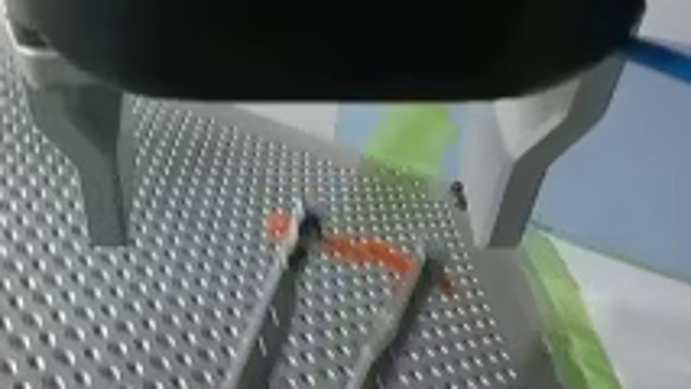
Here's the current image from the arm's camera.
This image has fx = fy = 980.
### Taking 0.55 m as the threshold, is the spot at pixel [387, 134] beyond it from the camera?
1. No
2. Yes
2

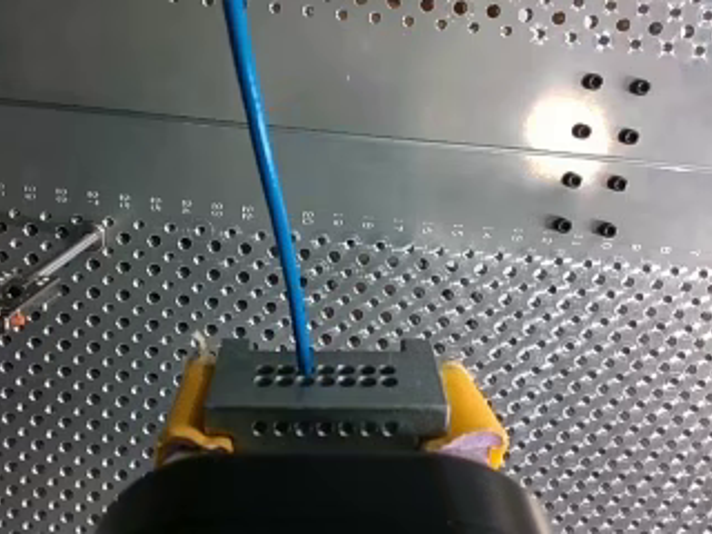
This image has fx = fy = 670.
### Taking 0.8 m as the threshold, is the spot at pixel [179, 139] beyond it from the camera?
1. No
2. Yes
1

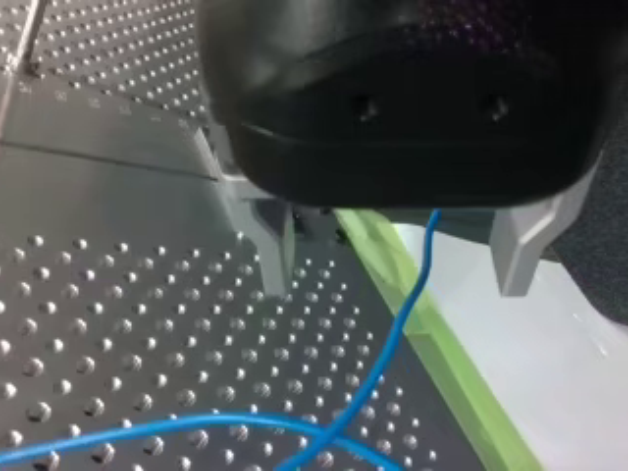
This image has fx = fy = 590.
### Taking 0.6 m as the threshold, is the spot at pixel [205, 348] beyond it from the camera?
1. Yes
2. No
2

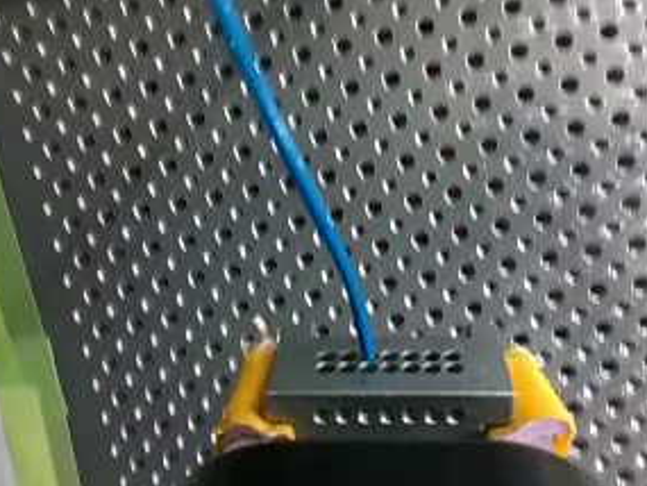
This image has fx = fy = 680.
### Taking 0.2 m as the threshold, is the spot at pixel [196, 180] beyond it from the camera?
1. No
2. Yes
2

